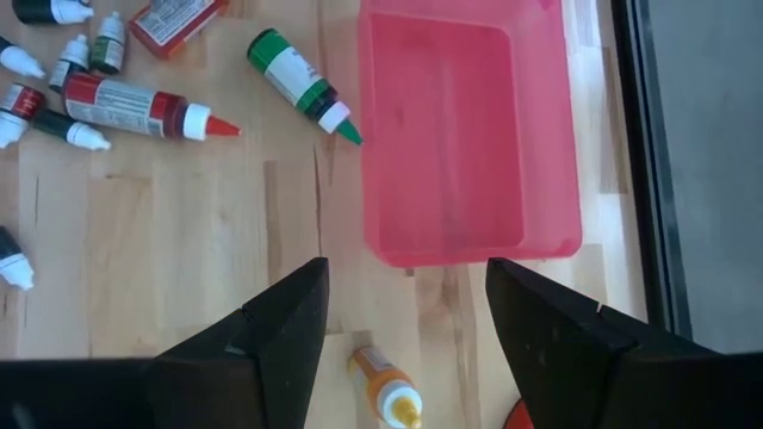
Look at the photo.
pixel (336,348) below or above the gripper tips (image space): below
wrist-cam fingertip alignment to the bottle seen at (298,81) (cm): left: 7.8, up: 4.7
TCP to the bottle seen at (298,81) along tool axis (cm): 24.0
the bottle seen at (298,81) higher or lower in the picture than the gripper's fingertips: higher
